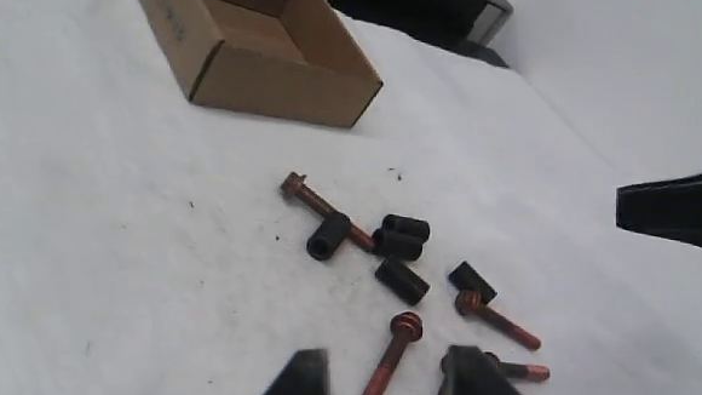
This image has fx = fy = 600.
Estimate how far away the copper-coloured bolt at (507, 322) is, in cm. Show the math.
True size: about 6.2 cm
Endpoints: (456, 297), (537, 338)
Size in the image = sqrt((537 - 456)^2 + (338 - 297)^2) = 91 px
Distance from the camera = focal length * true size / size in the image = 600 * 6.2 / 91 = 40.9 cm
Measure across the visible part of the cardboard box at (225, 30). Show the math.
True size: about 16.0 cm
Endpoints: (148, 19), (362, 52)
Size in the image = sqrt((362 - 148)^2 + (52 - 19)^2) = 217 px
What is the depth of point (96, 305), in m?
0.257
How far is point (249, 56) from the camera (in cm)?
37.7
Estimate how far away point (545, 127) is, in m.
0.704
